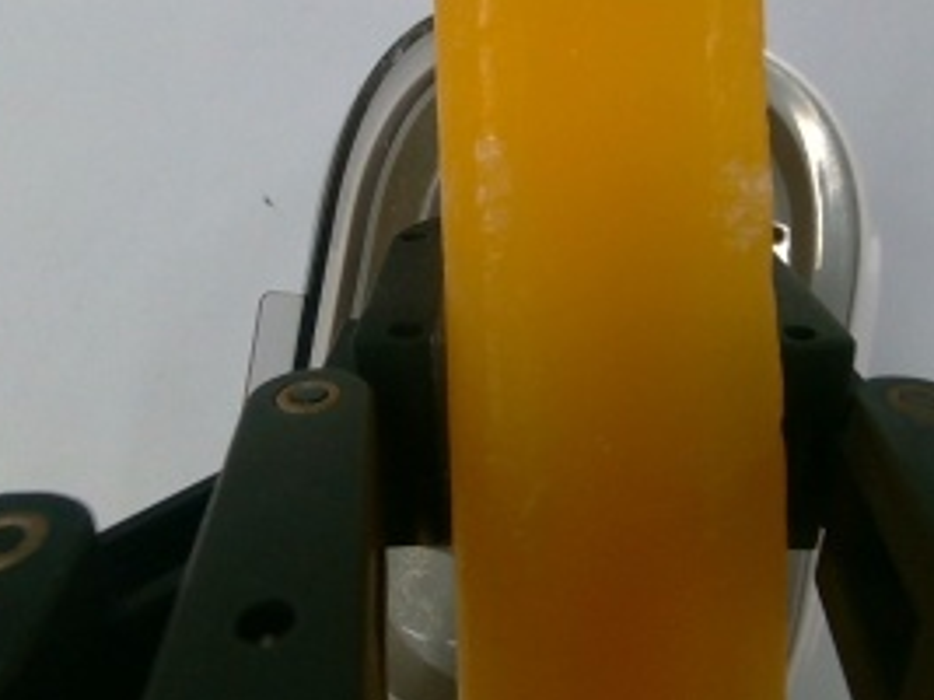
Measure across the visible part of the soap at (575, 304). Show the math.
Actual size ≈ 3.3 cm
Endpoints: (444, 309), (769, 297)
Size in pixels = sqrt((769 - 444)^2 + (309 - 297)^2) = 325 px
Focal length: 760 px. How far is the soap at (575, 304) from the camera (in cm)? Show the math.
Distance = focal length * actual size / size in pixels = 760 * 3.3 / 325 = 7.7 cm
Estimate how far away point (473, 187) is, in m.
0.08
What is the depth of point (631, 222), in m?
0.07
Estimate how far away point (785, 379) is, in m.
0.08
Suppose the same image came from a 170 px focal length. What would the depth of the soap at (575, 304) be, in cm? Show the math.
Distance = focal length * actual size / size in pixels = 170 * 3.3 / 325 = 1.7 cm
